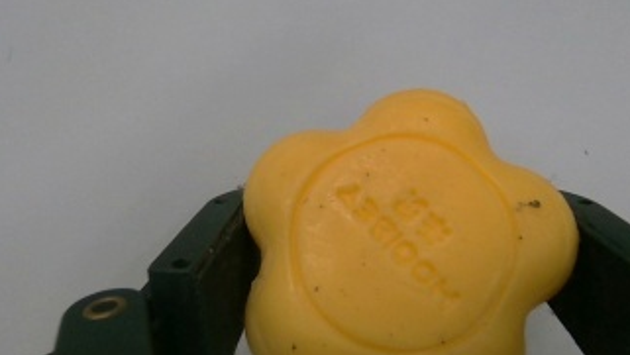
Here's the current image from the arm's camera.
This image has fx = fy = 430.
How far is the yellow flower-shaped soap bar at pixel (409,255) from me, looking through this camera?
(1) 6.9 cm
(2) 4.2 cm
1

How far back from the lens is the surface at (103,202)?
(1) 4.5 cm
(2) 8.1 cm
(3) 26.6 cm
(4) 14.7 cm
4

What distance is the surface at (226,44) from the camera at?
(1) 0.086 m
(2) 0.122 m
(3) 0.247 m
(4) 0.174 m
4

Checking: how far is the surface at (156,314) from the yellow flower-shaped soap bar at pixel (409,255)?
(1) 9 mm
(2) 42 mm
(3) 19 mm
2

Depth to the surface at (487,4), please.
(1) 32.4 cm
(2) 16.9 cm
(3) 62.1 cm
2

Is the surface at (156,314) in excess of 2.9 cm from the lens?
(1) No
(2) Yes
2

